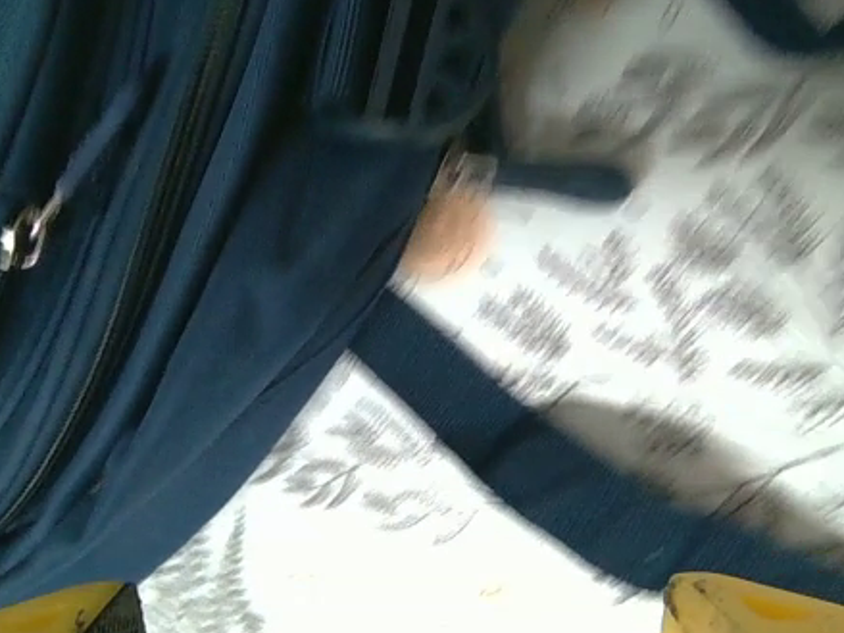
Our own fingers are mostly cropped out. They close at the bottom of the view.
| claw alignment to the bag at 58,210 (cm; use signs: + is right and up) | -6.7, +3.0 |
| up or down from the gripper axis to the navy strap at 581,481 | down |
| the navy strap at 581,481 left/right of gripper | right |
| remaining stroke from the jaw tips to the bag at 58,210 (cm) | 7.5 |
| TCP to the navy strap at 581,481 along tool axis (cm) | 7.2 |
